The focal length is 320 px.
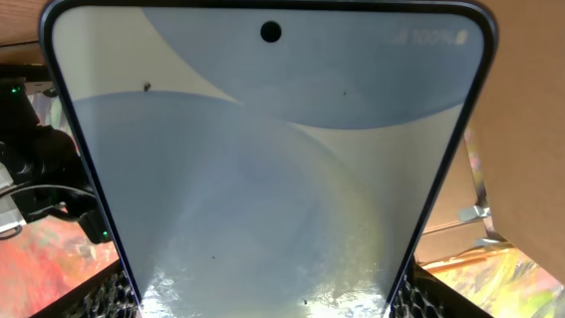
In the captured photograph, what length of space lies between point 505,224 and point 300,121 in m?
0.97

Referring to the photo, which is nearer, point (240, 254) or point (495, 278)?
point (240, 254)

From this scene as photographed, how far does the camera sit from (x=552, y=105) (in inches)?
21.29

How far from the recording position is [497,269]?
1024mm

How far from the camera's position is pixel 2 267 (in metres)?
1.30

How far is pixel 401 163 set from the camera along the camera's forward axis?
0.07m

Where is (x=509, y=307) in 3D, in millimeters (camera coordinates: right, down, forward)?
(732, 479, 1055)

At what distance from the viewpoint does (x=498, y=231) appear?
892 millimetres

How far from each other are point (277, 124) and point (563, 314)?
4.633 feet

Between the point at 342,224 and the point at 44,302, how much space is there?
1.70 metres

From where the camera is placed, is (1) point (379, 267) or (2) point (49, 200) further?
(2) point (49, 200)

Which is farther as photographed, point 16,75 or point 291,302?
point 16,75

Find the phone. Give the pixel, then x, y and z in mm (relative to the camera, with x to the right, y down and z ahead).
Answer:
(271,180), at (-2, 5, 71)

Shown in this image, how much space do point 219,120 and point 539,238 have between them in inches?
33.63

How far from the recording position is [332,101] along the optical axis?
0.06 meters

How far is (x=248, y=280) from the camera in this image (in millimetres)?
89

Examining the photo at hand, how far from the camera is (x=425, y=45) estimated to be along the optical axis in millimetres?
57

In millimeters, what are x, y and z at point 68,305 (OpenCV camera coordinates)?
(-43, 30, 63)
